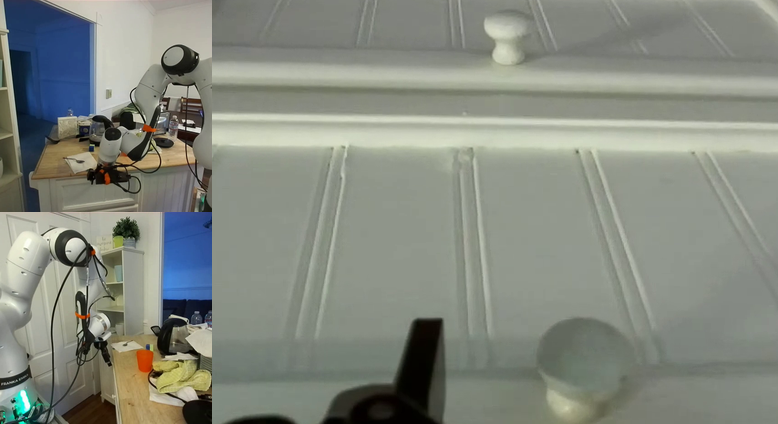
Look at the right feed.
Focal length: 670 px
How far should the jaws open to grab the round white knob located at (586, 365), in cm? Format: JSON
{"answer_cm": 3}
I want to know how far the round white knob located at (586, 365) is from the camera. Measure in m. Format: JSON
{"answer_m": 0.17}
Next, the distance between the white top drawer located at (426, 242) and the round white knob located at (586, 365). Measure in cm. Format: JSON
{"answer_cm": 10}
